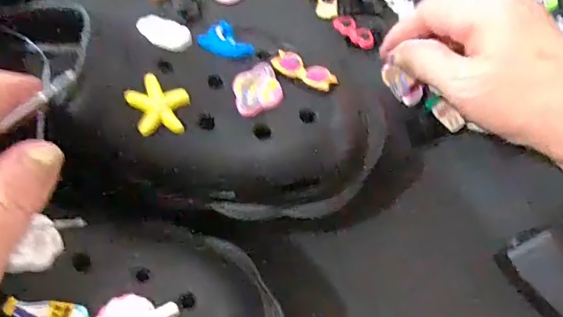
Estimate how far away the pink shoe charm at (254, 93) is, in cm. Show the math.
Endpoints: (235, 103), (280, 84)
Actual span ≈ 2.2 cm
Apparent span = √((280 − 235)² + (103 − 84)²) = 49 px
Focal length ≈ 490 px
Distance = focal length × actual span / apparent span = 490 × 2.2 / 49 = 22.0 cm
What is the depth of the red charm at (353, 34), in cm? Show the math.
Endpoints: (334, 18), (374, 46)
Actual span ≈ 3.5 cm
Apparent span = √((374 − 334)² + (46 − 18)²) = 49 px
Distance = focal length × actual span / apparent span = 490 × 3.5 / 49 = 35.0 cm
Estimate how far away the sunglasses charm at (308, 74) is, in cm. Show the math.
Endpoints: (273, 56), (334, 85)
Actual span ≈ 3.1 cm
Apparent span = √((334 − 273)² + (85 − 56)²) = 68 px
Distance = focal length × actual span / apparent span = 490 × 3.1 / 68 = 22.3 cm
